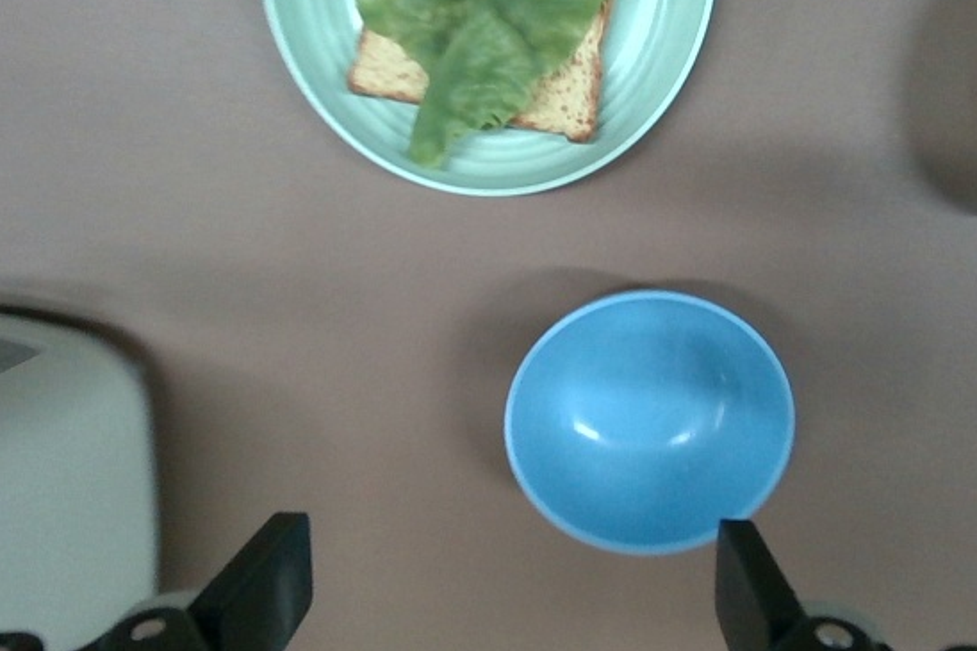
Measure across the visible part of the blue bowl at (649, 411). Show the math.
Physical size ≈ 13.5 cm
Edges: (505, 422), (792, 422)
Apparent size = 792 − 505 = 287 px
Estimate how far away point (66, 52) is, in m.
0.34
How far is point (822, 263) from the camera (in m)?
0.36
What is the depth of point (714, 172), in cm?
34.6
